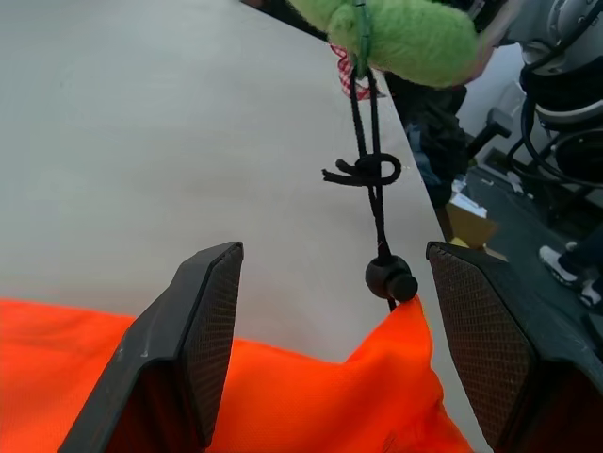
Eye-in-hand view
Depth check: which is nearer the camera, point [190, 332] or point [281, 193]?
A) point [190, 332]
B) point [281, 193]
A
Quick one: depth of point [208, 404]?
A) 5 inches
B) 3 inches
B
Which sits in front relative to the camera, point [469, 310] or point [394, 61]?
A) point [469, 310]
B) point [394, 61]
A
Find the depth of point [545, 20].
A) 7 inches
B) 5 inches
C) 9 inches
C
